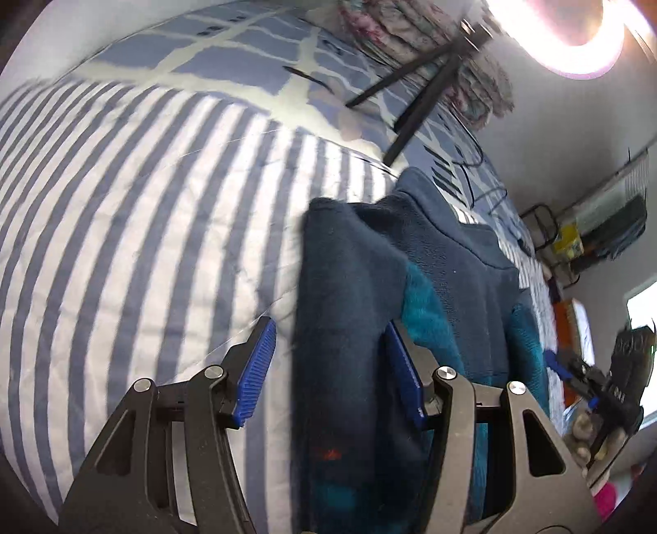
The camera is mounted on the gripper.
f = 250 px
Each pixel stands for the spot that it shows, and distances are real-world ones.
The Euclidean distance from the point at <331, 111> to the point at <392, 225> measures 16.6cm.
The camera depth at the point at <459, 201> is 33.4cm.
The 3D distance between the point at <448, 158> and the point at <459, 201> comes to 13.1cm.
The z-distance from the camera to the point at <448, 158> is 40.8cm.
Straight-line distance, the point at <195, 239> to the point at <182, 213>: 1.7cm.
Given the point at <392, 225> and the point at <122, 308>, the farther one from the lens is the point at <392, 225>.
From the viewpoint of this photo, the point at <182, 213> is 11.4cm away.
